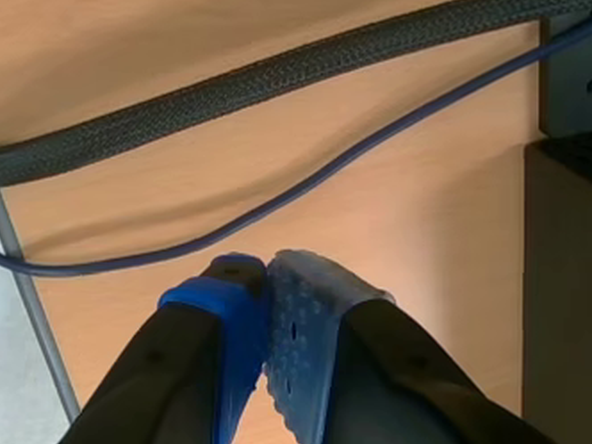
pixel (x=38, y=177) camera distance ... 26.4 cm
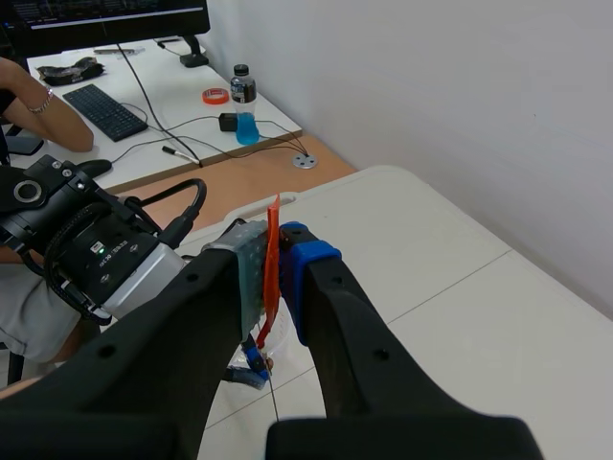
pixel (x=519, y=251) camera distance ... 71.2 cm
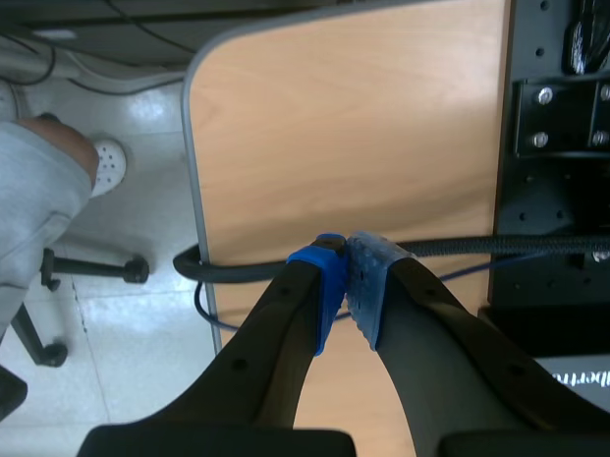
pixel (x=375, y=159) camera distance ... 29.7 cm
